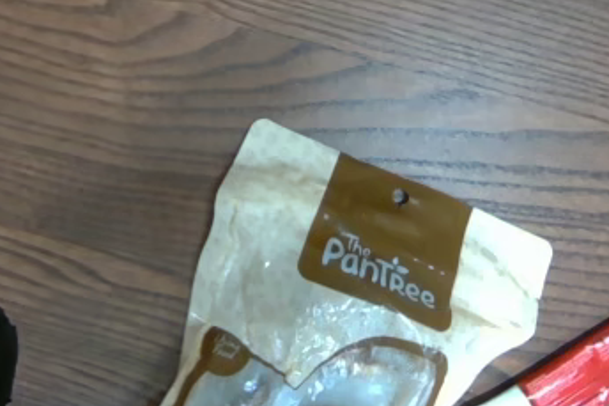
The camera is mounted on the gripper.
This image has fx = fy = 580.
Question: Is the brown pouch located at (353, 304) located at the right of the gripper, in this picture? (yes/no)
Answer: yes

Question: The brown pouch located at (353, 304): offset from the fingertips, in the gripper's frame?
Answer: 0.7 in right; 3.9 in down; 4.6 in forward

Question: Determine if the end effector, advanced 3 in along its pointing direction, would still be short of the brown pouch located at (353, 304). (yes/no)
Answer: yes

